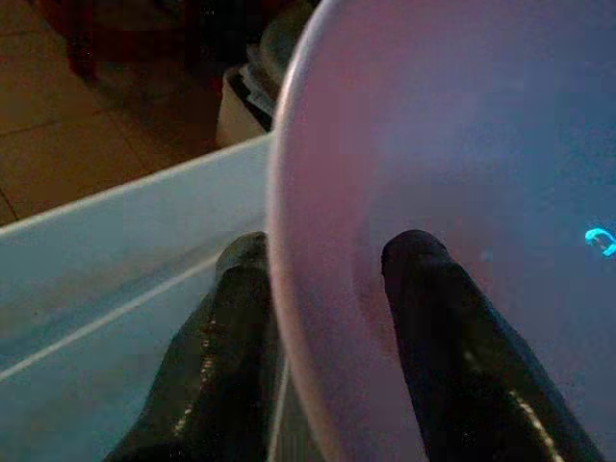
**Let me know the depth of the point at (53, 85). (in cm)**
85.5

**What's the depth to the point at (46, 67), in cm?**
86.7

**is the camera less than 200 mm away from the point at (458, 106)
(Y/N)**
Y.

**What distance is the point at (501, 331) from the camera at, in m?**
0.063

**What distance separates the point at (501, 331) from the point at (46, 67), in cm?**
107.2

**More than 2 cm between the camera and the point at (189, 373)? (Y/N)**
Y.

